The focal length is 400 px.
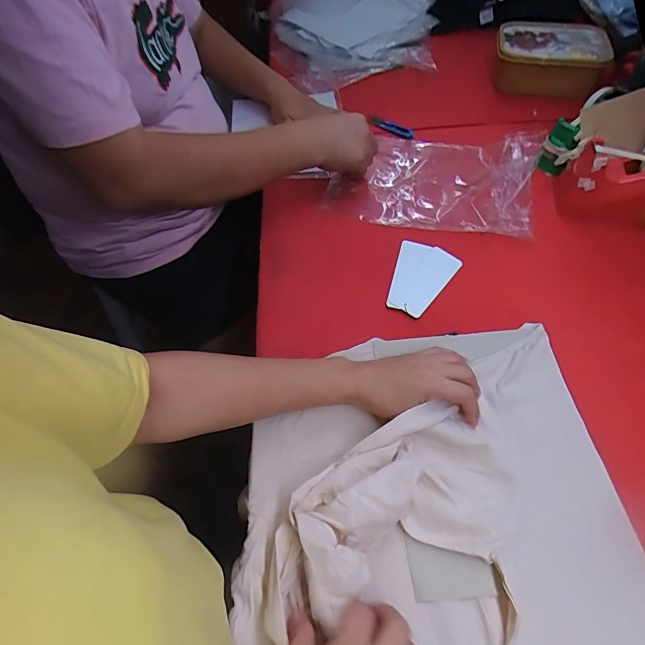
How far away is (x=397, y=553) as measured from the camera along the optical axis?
35.1 cm

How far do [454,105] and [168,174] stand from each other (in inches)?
33.77

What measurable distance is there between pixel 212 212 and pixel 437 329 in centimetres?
47.9

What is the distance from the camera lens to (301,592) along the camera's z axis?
343 mm

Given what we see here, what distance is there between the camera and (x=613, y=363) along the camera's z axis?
0.465m

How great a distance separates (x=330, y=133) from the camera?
1.732 ft

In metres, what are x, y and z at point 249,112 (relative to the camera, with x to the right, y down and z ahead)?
(-0.151, -0.436, 0.818)

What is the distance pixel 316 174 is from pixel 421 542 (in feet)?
1.770

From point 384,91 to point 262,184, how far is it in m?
0.548

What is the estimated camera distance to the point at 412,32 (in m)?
0.887

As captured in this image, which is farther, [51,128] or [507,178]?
[507,178]

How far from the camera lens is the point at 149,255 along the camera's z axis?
0.681 meters

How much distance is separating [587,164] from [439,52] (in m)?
0.575

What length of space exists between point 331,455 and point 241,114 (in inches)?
28.21

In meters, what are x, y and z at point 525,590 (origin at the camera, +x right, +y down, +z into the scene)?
(0.170, 0.224, 0.334)

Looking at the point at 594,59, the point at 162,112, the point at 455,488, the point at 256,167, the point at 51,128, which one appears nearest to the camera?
the point at 455,488

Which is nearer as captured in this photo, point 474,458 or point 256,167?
point 474,458

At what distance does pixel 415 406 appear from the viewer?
0.392 m

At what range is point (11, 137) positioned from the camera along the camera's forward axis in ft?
1.707

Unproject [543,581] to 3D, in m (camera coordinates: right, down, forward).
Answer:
(0.186, 0.219, 0.337)

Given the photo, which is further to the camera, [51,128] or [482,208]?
[482,208]

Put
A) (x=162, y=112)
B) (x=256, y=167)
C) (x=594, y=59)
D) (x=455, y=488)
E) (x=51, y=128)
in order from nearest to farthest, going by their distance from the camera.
(x=455, y=488) < (x=51, y=128) < (x=256, y=167) < (x=162, y=112) < (x=594, y=59)

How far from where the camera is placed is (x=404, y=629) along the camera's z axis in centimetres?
29.4
